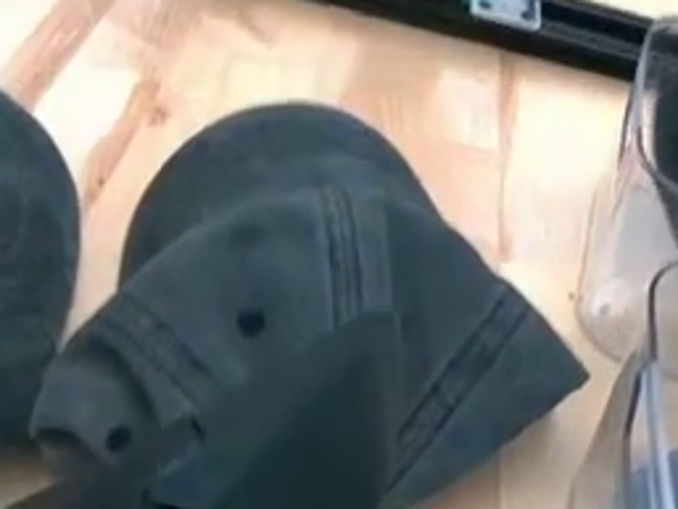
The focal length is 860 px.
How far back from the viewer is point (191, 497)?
6.7 cm

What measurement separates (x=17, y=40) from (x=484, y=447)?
33.8 centimetres

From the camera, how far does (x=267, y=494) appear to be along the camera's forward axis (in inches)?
2.90

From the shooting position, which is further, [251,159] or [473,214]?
[473,214]

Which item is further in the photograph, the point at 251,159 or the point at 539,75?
the point at 539,75

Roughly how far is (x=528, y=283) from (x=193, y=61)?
0.226 meters

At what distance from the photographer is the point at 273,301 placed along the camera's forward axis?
0.285 m

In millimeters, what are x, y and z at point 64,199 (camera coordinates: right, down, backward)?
(-110, -24, -388)

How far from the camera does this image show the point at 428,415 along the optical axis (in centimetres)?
29.1

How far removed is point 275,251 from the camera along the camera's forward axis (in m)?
0.294

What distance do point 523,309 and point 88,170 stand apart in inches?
8.64

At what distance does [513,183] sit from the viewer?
1.536ft

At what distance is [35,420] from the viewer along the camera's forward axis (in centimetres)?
27.4

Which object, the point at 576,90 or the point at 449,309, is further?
the point at 576,90

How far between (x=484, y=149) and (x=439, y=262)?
19.0 centimetres

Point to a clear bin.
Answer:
(626,257)

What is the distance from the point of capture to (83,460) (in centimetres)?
28.0

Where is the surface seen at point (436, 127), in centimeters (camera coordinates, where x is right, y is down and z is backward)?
(5.7, -7.3, -49.1)
